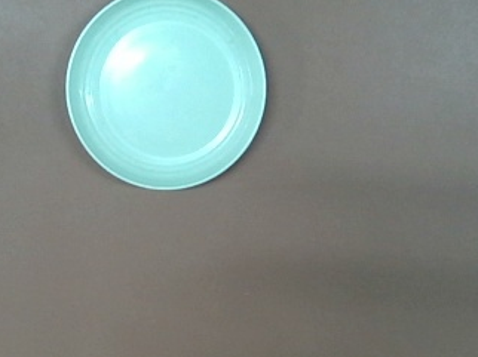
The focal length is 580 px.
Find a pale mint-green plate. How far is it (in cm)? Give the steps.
Location: (165, 80)
Opposite edges: (66, 87), (264, 87)
Apparent size = 264 − 66 = 198 px
Real size ≈ 19.7 cm
Depth = focal length × real size / apparent size = 580 × 19.7 / 198 = 57.7 cm
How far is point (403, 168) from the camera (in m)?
0.601
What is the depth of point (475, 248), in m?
0.617
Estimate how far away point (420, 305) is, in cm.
63.4
